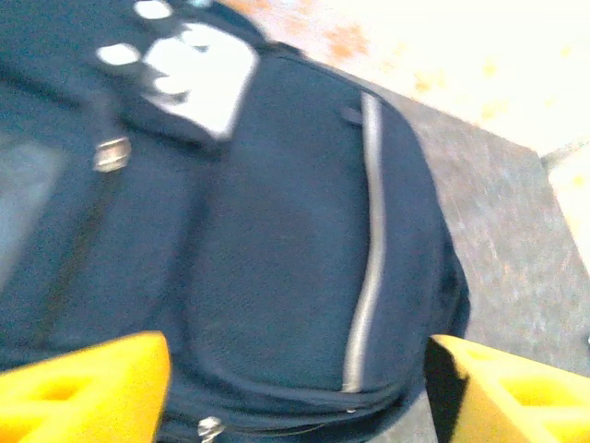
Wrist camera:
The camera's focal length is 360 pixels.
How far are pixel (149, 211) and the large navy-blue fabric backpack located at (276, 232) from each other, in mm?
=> approx. 73 mm
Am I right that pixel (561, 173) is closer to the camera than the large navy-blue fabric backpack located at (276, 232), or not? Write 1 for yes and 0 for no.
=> 0
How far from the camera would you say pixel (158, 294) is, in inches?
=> approx. 7.6 in
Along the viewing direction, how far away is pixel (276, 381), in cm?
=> approx. 19.3 cm
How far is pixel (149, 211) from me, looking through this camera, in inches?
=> approx. 8.2 in
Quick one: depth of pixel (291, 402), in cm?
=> approx. 20.0 cm
